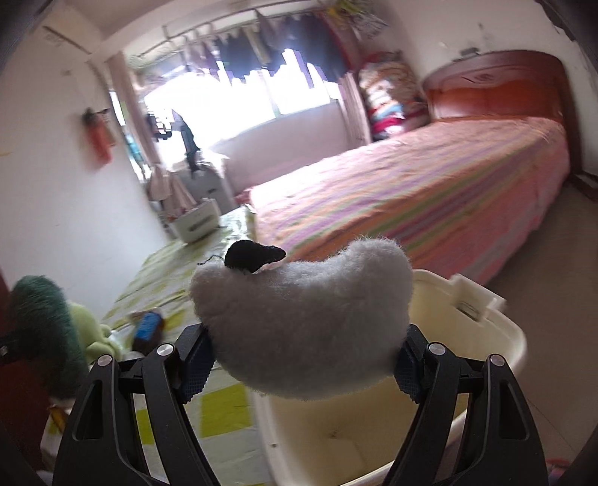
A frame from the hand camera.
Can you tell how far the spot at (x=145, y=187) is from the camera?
1.59 metres
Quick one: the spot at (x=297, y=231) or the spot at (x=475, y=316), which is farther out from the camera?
The spot at (x=297, y=231)
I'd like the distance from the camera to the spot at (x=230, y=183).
2.72 metres
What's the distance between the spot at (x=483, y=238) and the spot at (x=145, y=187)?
2.16 metres
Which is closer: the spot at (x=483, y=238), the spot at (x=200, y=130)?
The spot at (x=483, y=238)
